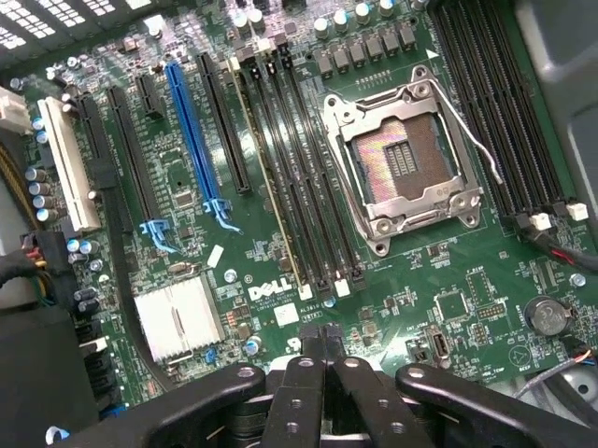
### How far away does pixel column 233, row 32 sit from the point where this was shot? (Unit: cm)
23.2 centimetres

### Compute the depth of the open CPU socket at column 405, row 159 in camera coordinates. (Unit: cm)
22.0 centimetres

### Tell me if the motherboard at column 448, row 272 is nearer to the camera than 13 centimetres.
No

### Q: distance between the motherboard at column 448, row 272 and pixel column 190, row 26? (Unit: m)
0.224 metres

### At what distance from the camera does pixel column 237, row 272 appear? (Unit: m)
0.229 metres

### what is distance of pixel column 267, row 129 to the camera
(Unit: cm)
22.8 centimetres

